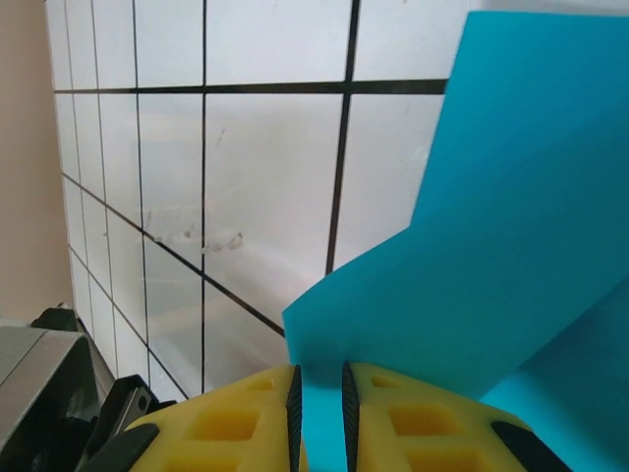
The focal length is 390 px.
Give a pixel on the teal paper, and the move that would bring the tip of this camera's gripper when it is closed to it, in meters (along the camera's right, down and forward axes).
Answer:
[510, 217], offset (0.032, -0.038, -0.027)

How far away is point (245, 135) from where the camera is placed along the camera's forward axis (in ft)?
0.56

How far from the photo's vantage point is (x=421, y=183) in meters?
0.11

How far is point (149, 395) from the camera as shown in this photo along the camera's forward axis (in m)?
0.18

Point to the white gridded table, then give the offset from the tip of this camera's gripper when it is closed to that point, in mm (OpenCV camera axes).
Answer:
(265, 197), offset (-23, -53, 73)

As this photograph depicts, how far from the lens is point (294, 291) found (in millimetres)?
160

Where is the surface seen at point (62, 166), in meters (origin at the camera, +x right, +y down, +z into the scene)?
(-0.331, -0.097, 0.506)

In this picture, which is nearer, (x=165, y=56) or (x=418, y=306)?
(x=418, y=306)

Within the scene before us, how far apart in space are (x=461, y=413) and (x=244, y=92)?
14.9 centimetres

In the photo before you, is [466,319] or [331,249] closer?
[466,319]

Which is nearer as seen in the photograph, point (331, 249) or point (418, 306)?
point (418, 306)

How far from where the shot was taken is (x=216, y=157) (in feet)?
0.63

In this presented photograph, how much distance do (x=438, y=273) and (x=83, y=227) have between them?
0.49 meters

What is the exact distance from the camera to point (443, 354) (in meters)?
0.07

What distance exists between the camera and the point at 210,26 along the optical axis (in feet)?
0.59

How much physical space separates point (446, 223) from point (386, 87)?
0.06m

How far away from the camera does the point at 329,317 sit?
91mm

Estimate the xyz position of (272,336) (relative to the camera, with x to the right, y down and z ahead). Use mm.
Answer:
(-19, 44, 176)
